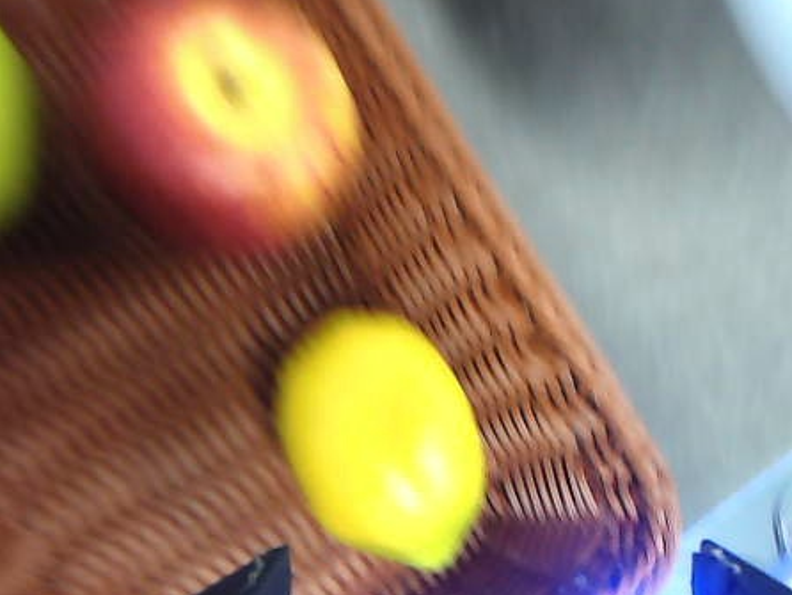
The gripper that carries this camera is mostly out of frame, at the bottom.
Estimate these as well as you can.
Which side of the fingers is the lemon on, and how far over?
Left by 32 mm
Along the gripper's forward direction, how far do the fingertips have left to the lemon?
93 mm
